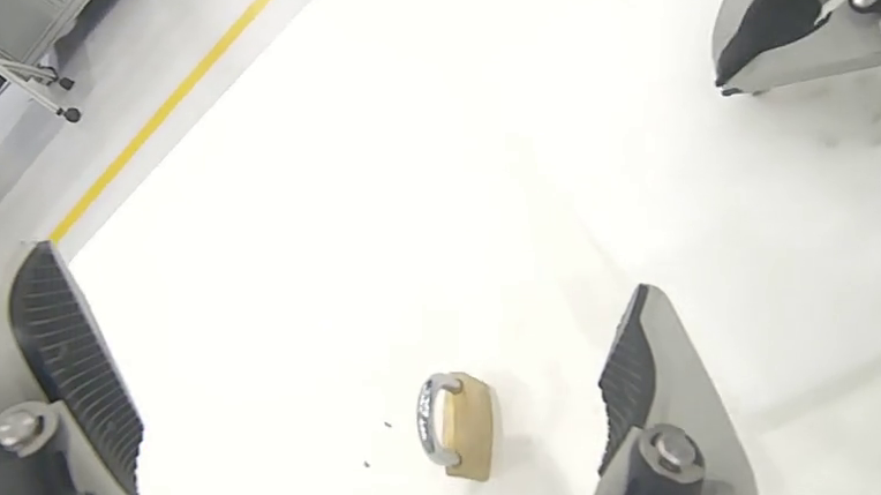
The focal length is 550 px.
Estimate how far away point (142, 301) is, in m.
0.444
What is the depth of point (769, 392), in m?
0.211
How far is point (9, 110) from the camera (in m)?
2.994
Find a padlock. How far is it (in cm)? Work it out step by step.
Location: (461, 425)
Opposite edges: (452, 475), (458, 373)
Apparent span = sqrt((458 - 452)^2 + (475 - 373)^2) = 102 px
Physical span ≈ 4.4 cm
Distance = focal length * physical span / apparent span = 550 * 4.4 / 102 = 23.7 cm
